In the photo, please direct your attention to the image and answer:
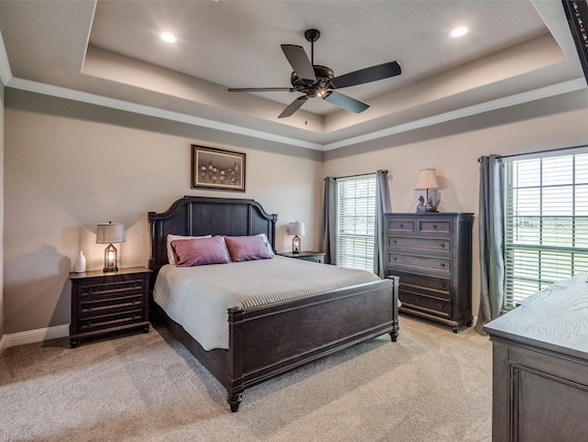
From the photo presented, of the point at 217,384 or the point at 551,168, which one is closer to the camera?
the point at 217,384

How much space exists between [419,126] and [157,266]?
13.3ft

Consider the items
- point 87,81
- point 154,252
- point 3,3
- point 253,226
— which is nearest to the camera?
point 3,3

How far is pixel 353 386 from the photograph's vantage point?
247 centimetres

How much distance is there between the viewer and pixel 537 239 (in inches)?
138

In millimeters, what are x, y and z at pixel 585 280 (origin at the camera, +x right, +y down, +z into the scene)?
(1964, 398, 2144)

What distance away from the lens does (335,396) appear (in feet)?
7.62

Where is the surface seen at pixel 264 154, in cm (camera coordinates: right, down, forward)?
(-50, -109, 512)

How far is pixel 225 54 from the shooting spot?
327 centimetres

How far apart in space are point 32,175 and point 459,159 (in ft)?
16.3

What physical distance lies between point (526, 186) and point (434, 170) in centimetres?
105

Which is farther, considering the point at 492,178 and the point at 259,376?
the point at 492,178

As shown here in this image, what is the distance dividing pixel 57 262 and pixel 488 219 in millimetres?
4915

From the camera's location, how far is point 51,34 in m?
2.42

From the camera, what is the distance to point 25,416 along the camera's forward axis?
6.72 ft

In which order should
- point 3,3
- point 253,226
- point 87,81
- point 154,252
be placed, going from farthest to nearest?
1. point 253,226
2. point 154,252
3. point 87,81
4. point 3,3

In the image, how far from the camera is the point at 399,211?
4.72 metres

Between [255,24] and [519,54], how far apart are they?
2.54 meters

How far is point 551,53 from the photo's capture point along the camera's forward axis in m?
2.86

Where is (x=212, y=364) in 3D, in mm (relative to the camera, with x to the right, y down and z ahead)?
(-634, 1112, 2404)

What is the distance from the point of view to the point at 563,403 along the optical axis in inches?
40.5

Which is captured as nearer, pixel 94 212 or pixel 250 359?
pixel 250 359

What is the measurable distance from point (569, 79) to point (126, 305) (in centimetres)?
515
